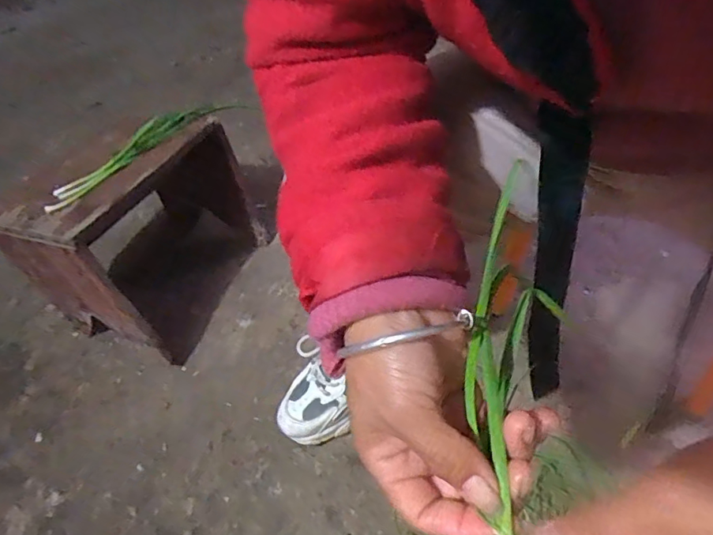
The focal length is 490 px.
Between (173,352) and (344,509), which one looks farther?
(173,352)

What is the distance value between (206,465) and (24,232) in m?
0.372

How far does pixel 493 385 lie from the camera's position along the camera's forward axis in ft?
0.701

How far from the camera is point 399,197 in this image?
0.243m

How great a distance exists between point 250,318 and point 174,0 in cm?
139.9

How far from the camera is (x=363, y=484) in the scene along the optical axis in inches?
23.51

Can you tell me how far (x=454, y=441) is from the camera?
194 millimetres

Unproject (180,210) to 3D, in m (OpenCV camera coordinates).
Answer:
(-0.357, -0.115, 0.996)

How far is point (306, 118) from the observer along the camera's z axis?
0.266m

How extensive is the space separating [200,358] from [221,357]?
35 mm

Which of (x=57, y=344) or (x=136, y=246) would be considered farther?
(x=136, y=246)

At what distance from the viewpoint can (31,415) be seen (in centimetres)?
71.5

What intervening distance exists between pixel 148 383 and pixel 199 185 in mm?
439

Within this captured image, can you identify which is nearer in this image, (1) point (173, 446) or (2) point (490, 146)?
(2) point (490, 146)

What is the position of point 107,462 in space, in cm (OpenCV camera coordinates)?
(-33.4, 26.2, 65.3)

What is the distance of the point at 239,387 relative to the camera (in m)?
0.712

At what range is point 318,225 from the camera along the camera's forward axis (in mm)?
242

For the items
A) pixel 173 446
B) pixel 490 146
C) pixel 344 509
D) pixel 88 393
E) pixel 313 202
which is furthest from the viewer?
pixel 88 393

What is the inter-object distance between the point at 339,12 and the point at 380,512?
0.523 m

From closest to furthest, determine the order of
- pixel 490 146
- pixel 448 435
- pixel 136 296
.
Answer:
pixel 448 435 → pixel 490 146 → pixel 136 296

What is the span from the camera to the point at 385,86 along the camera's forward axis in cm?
26.6

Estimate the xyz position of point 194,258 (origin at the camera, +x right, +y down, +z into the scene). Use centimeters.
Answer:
(-30.3, -1.6, 92.0)

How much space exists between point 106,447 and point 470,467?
2.087ft
